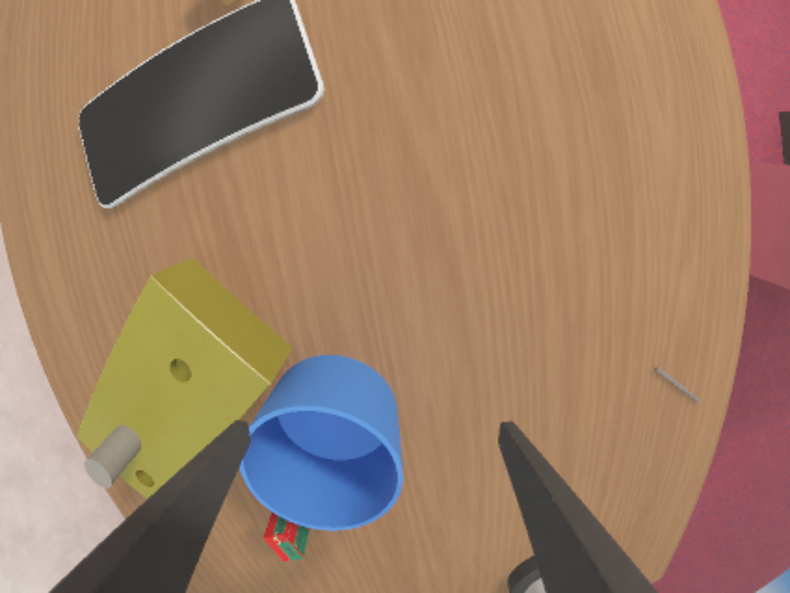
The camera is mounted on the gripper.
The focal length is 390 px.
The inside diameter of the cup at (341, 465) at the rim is 8.1 centimetres.
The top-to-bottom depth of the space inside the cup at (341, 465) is 6.1 centimetres.
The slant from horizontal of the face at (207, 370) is 0°.
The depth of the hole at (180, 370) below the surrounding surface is 0.8 centimetres.
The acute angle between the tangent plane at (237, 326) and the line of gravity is 0°.
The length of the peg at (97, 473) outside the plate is 3.7 centimetres.
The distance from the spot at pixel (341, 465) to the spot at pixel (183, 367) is 12.3 centimetres.
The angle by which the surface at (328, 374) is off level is 88°.
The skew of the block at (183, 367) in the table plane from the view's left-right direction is 46°.
